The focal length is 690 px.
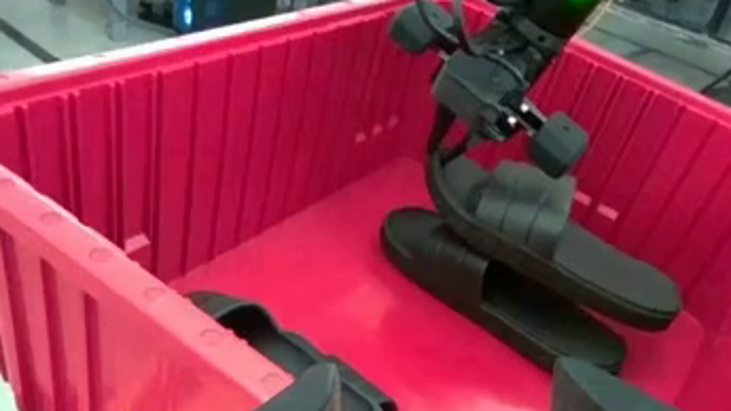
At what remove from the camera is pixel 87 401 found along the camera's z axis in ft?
1.23

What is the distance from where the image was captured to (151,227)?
20.70 inches

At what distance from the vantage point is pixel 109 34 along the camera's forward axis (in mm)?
3503

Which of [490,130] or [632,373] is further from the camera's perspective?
[632,373]

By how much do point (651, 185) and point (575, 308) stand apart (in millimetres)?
158

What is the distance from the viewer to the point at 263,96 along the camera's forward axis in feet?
1.84

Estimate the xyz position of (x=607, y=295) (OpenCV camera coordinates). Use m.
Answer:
(0.196, 0.073, 0.546)

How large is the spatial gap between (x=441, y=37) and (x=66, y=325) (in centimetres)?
35.0

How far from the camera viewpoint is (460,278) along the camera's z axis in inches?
24.05

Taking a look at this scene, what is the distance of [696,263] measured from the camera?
67.3cm

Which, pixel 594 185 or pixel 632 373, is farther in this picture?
pixel 594 185

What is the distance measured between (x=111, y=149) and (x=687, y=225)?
530mm

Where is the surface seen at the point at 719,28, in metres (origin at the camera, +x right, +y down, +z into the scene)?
(2.391, -1.190, 4.662)

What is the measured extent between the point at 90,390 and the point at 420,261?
13.25 inches

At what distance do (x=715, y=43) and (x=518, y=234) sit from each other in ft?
15.74

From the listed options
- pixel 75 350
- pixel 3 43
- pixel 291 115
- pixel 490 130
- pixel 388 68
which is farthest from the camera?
pixel 3 43

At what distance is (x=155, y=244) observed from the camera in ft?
1.77

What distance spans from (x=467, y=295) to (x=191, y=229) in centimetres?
24.5

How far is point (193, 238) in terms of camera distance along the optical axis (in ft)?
1.88

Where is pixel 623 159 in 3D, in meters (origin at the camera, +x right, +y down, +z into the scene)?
(0.260, -0.045, 0.688)

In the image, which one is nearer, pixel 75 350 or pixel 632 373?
pixel 75 350

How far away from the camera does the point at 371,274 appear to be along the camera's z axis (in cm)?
64.8

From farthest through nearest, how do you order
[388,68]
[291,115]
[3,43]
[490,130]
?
[3,43] → [388,68] → [291,115] → [490,130]
